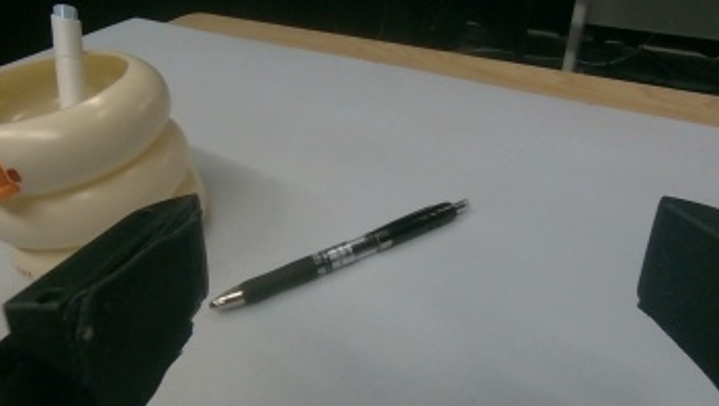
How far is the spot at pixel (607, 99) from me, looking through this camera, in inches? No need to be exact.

15 inches

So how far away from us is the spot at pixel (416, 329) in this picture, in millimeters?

207 millimeters

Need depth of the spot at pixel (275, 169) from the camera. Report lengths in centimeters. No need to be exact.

31 centimeters

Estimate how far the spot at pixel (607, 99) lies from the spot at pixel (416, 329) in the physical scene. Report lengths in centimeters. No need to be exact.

31 centimeters

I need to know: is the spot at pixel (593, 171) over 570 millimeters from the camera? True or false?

false

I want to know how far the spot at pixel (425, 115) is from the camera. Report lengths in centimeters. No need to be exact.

35 centimeters

